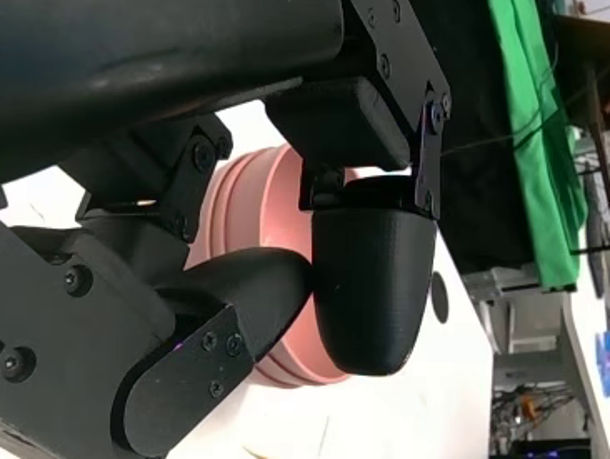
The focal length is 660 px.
| the point at [460, 401] distance from viewpoint | 73.4 centimeters. |
| the point at [380, 90] depth from viewpoint | 12.3 centimeters. |
| the point at [304, 127] ↔ the point at [514, 406] distance | 321.3 centimeters. |
| the point at [514, 406] distance to camera | 306.3 centimeters. |
